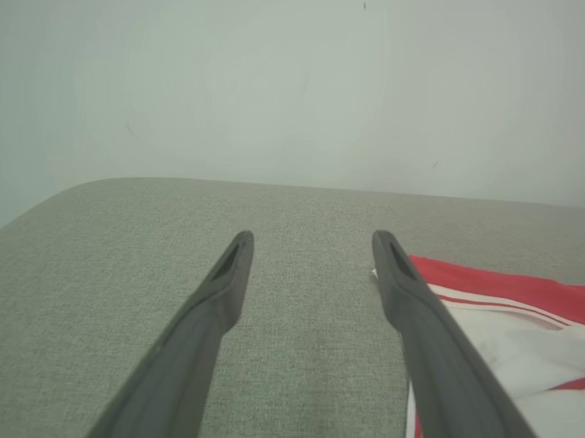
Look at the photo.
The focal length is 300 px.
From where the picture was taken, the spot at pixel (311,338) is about twenty centimetres away.
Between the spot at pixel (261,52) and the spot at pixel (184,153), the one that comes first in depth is the spot at pixel (261,52).
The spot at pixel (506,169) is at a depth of fifty-seven centimetres.
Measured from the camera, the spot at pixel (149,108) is fifty-six centimetres away.
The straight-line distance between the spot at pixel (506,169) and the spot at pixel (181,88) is sixty-five centimetres.
